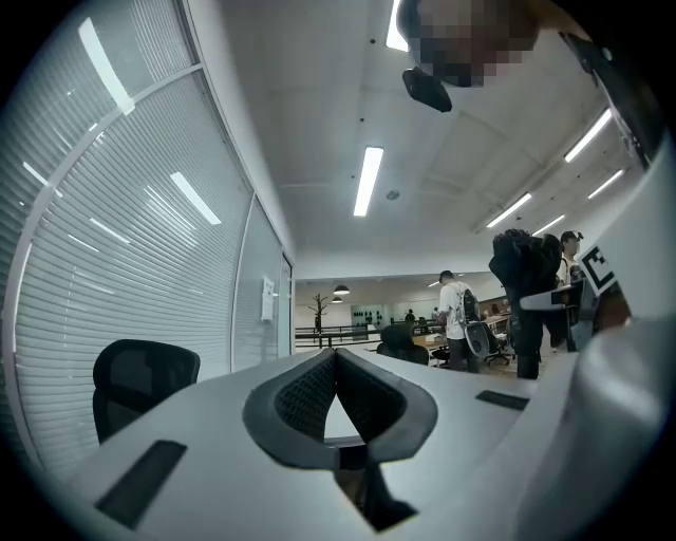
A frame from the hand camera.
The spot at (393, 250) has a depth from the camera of 3.35 m.
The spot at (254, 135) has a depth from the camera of 1.15 m.
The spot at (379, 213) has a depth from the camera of 3.39 m.
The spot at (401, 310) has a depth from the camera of 5.07 m.
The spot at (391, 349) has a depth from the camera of 1.06 m.
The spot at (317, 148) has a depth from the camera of 1.99 m.
